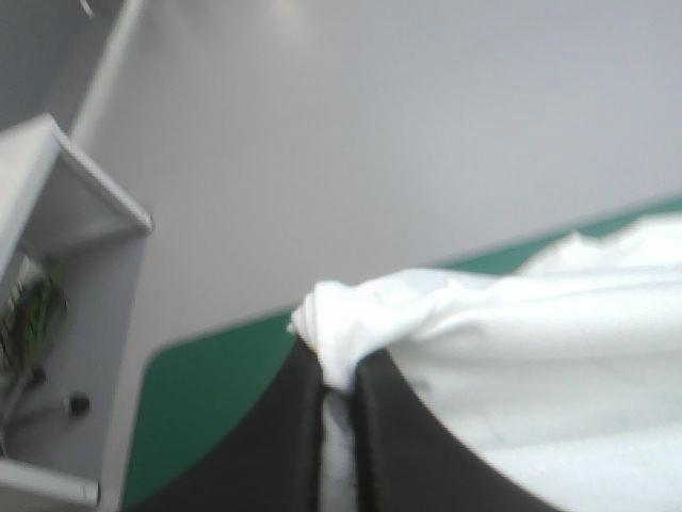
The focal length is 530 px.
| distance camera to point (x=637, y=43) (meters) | 1.88 |
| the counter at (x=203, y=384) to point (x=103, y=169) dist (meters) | 2.53 |
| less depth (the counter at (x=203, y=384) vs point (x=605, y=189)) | counter at (x=203, y=384) |
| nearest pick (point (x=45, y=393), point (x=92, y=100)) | point (x=45, y=393) |
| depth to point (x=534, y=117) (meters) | 1.83 |
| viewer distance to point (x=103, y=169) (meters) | 2.83 |
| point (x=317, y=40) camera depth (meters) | 2.91 |
